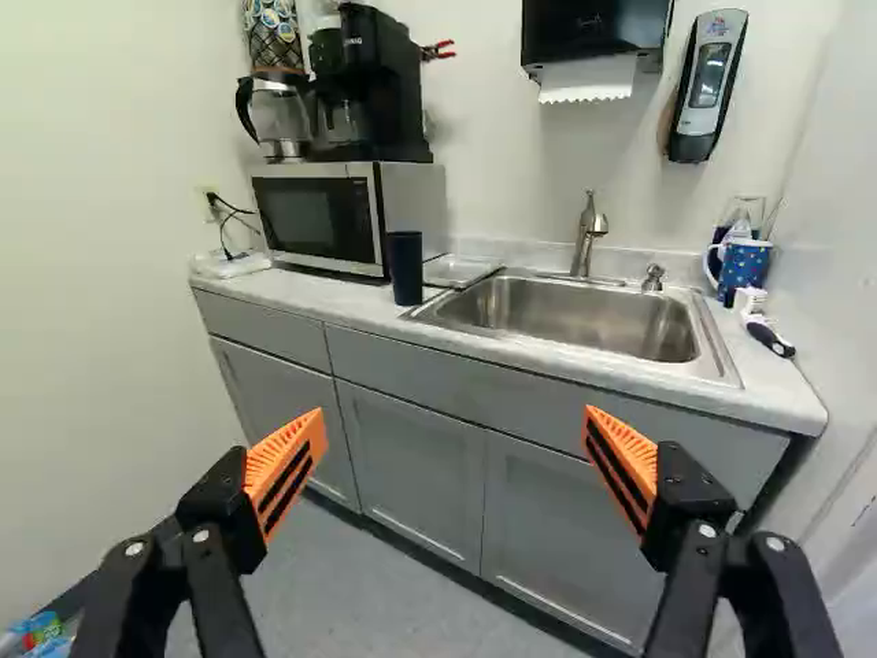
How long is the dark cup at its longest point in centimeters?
16 cm, roughly.
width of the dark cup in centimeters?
Probably around 8 cm.
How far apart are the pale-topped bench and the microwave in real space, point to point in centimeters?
Looks like 19 cm.
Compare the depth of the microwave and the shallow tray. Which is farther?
That's the shallow tray.
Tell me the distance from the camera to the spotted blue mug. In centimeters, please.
Roughly 70 cm from the viewpoint.
